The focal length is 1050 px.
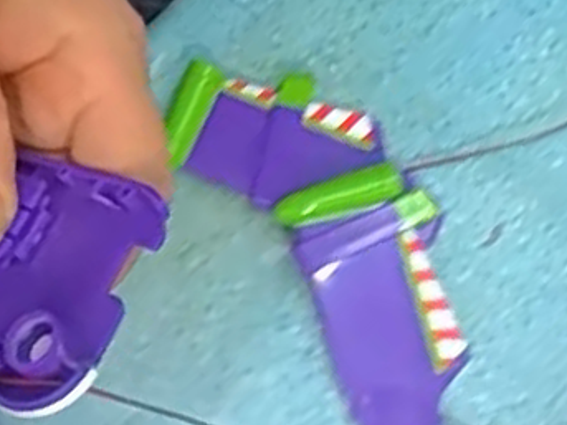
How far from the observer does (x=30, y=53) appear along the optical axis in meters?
0.233

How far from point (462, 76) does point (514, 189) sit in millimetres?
40

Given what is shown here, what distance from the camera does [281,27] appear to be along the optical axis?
342 millimetres

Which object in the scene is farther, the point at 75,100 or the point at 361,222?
the point at 361,222

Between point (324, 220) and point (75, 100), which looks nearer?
point (75, 100)

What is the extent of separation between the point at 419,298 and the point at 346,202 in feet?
0.117

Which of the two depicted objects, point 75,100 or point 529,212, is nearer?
point 75,100

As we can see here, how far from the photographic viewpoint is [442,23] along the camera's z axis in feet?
1.133

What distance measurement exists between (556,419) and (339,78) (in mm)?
124

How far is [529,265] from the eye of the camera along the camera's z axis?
328 mm

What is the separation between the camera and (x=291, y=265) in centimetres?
32.2

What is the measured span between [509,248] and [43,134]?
0.157 meters

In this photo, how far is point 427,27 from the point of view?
13.58 inches

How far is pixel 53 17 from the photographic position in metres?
0.230

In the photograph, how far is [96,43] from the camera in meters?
0.230

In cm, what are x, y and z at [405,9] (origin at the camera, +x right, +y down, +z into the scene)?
(4.0, -6.7, 34.5)

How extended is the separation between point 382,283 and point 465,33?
0.091 meters

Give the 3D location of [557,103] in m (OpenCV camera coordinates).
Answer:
(0.089, -0.035, 0.340)

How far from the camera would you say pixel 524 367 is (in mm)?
320

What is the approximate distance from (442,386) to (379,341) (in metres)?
0.023

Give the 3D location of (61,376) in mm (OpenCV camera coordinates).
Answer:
(-44, 33, 211)
